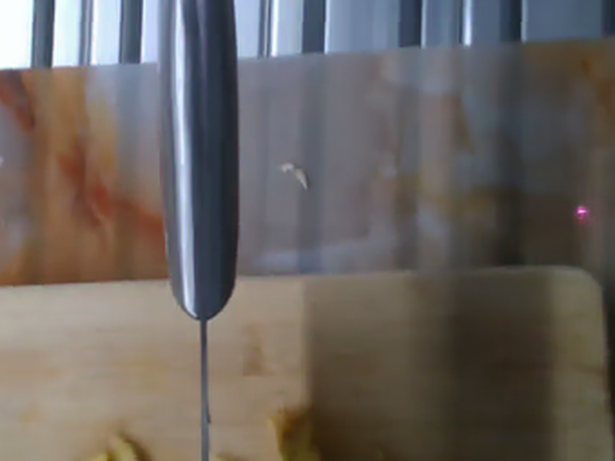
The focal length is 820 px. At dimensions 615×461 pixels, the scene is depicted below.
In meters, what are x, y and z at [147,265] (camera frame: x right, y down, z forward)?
(-0.068, 0.015, 0.344)

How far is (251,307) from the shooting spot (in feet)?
1.059

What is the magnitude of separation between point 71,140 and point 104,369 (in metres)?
0.102

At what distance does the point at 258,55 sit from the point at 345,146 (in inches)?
2.18

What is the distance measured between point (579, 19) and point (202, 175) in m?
0.249

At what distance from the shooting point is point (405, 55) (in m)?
0.351

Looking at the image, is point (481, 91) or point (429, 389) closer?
point (429, 389)

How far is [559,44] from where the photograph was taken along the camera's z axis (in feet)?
1.147

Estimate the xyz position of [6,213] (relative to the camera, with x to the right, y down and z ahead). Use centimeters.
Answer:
(-13.2, -0.8, 34.9)

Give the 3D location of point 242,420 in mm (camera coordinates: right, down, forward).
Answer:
(-25, 74, 318)

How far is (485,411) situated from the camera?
316 millimetres

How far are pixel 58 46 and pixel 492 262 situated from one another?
20.8 cm

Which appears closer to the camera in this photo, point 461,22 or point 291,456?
point 291,456

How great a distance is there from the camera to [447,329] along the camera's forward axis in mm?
319

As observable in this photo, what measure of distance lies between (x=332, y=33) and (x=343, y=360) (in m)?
0.139

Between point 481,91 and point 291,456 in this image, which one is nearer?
point 291,456

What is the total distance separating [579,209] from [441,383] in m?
0.091

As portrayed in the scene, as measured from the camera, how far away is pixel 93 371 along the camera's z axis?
12.66 inches

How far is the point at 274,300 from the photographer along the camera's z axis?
0.323 m

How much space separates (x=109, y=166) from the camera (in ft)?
1.147

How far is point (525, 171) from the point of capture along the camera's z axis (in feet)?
1.128
